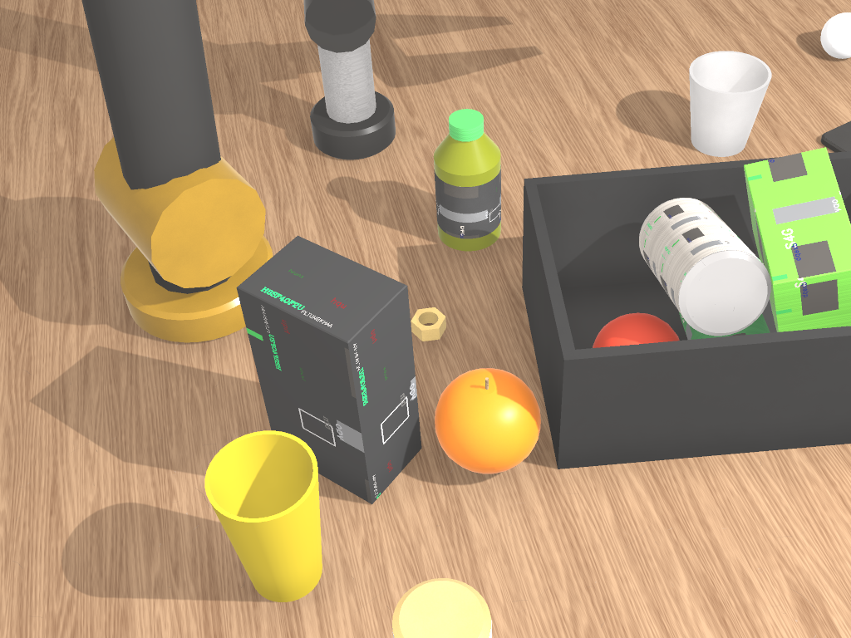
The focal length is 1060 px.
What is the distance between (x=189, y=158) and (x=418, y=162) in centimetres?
31.5

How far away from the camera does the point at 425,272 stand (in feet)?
3.135

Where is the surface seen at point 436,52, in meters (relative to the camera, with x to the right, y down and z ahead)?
(0.013, -0.307, 1.220)

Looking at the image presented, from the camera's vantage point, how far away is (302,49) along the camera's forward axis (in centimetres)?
124.1

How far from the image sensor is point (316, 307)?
26.79 inches

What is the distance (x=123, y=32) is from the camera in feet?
2.409

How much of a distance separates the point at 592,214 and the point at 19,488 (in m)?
0.500

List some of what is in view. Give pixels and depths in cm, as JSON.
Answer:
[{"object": "bottle", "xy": [468, 184], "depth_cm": 91.9}, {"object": "cup", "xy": [268, 490], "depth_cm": 72.1}]

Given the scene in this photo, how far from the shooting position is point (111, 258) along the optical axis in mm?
992

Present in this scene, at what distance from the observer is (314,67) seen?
1211 millimetres

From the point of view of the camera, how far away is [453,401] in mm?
759

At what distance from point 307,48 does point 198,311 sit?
0.477 meters

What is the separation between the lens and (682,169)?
2.780 ft

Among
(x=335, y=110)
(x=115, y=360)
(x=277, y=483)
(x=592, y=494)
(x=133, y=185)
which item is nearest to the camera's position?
(x=277, y=483)

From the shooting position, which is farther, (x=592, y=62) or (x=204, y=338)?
(x=592, y=62)

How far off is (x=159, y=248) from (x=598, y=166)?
17.82 inches

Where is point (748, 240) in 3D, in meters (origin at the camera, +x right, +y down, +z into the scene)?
(0.275, -0.067, 0.902)

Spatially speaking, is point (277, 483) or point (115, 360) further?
point (115, 360)
